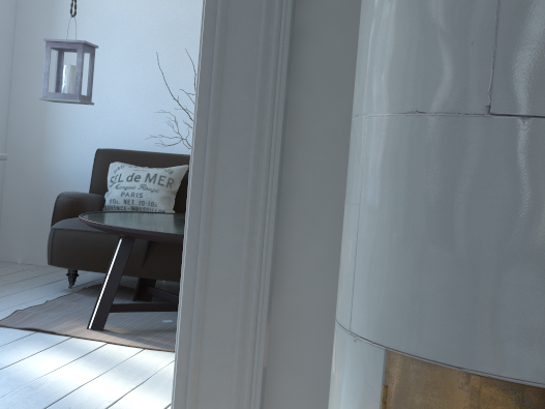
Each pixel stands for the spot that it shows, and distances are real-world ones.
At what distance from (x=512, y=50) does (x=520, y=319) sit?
1.06 feet

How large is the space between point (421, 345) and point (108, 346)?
2907 millimetres

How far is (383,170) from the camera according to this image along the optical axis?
128 centimetres

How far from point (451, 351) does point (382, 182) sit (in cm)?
25

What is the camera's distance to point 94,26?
603 centimetres

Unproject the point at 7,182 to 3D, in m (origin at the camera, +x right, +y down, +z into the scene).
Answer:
(-1.82, -0.15, 6.19)

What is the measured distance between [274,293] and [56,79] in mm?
3157

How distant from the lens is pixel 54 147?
6.11 m

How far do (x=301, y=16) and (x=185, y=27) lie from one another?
13.9 feet

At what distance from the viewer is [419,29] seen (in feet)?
4.03

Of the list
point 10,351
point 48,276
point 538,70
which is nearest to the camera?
point 538,70

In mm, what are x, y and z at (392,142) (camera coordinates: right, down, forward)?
(163, -85, 1266)

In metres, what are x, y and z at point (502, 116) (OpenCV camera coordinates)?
(0.28, -0.11, 1.14)

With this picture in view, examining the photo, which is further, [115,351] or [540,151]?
[115,351]

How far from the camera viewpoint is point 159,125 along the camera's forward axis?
19.6 ft

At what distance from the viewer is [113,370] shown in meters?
3.54

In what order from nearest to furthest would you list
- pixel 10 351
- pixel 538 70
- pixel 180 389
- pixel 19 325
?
pixel 538 70 → pixel 180 389 → pixel 10 351 → pixel 19 325

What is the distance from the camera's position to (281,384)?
1821 mm

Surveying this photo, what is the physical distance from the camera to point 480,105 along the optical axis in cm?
116

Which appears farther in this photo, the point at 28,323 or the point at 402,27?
the point at 28,323

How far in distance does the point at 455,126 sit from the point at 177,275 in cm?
389

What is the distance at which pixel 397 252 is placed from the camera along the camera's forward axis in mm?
1248

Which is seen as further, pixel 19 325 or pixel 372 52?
pixel 19 325
